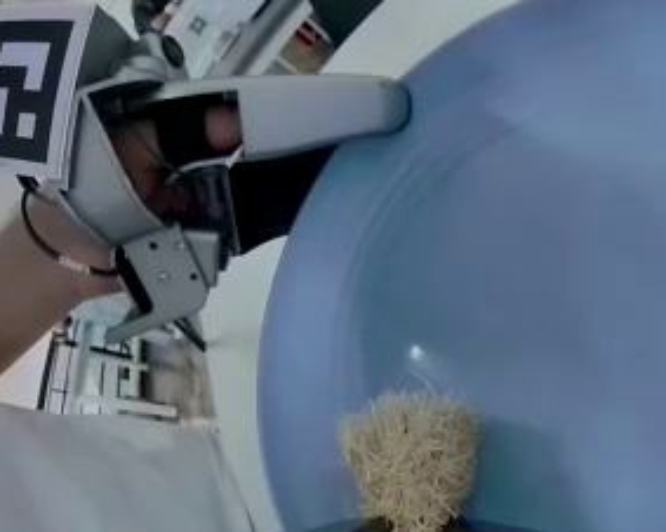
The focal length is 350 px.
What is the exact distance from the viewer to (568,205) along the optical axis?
10.9 cm

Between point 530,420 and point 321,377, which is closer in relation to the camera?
point 530,420

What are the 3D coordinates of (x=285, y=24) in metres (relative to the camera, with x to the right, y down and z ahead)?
(-0.143, -0.627, 0.899)

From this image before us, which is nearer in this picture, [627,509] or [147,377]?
[627,509]

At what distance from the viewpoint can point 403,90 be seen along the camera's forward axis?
6.10 inches

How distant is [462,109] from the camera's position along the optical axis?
0.154 m

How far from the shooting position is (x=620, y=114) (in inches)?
4.02

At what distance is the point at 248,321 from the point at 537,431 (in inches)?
8.30

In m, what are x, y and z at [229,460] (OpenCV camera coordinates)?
(-0.076, 0.127, 0.222)

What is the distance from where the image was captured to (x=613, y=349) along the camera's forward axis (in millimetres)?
81

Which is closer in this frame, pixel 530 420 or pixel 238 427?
pixel 530 420

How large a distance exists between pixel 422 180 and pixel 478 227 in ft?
0.133

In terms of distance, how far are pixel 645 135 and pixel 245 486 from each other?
0.268 m

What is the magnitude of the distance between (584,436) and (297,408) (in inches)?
4.53

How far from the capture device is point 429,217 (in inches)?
6.12

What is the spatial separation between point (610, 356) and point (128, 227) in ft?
0.548

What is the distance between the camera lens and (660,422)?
6.3 centimetres

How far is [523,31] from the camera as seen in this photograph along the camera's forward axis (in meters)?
0.127

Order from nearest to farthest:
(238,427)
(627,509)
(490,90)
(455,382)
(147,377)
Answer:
1. (627,509)
2. (455,382)
3. (490,90)
4. (238,427)
5. (147,377)

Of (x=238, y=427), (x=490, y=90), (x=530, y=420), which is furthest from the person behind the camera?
(x=238, y=427)

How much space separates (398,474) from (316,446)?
0.057 meters

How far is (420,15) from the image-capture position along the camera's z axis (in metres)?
0.253

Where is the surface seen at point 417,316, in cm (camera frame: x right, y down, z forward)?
(3.4, 2.0, 14.2)
